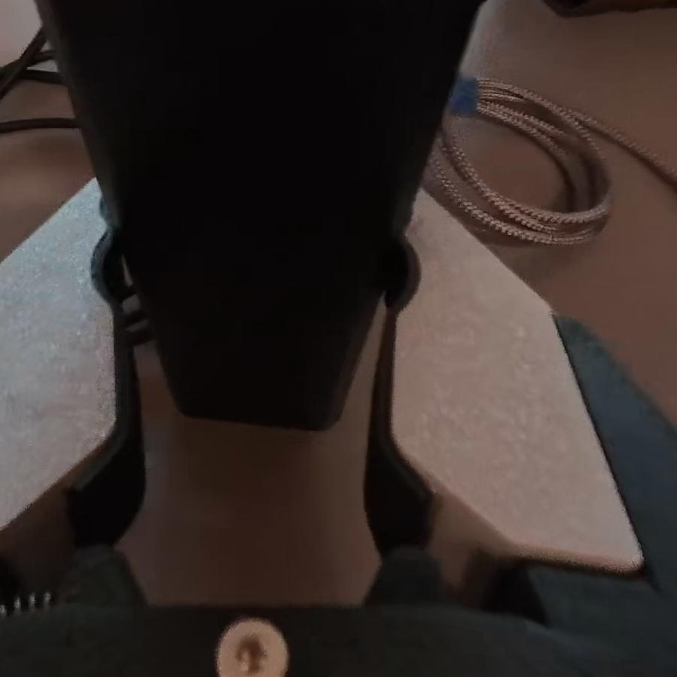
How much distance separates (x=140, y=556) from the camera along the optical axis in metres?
0.17

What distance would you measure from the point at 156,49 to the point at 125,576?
0.181ft

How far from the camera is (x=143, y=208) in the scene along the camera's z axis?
9.0 centimetres

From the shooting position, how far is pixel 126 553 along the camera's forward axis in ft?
0.56

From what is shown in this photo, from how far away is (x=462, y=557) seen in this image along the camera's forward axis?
7.3cm

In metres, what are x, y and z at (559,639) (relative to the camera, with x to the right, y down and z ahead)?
(0.018, 0.025, 0.061)

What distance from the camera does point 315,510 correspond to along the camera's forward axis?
0.18 m

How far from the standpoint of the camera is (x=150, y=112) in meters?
0.07

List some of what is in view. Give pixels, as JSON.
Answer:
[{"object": "grey braided cable", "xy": [521, 177]}]

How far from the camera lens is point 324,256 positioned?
101mm

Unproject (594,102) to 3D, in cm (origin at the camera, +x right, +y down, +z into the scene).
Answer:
(10.6, -10.2, 25.9)

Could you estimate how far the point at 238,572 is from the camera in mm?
172
